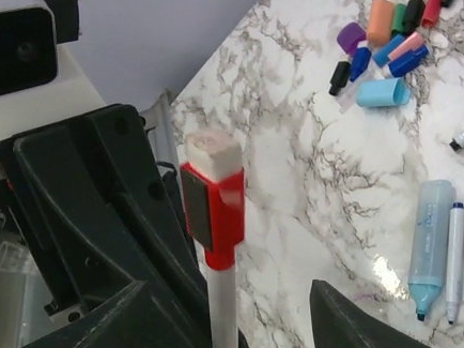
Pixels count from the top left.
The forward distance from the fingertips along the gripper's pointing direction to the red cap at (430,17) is 0.294 metres.
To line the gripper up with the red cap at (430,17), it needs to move 0.168 metres right.
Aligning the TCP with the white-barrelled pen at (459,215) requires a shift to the right.
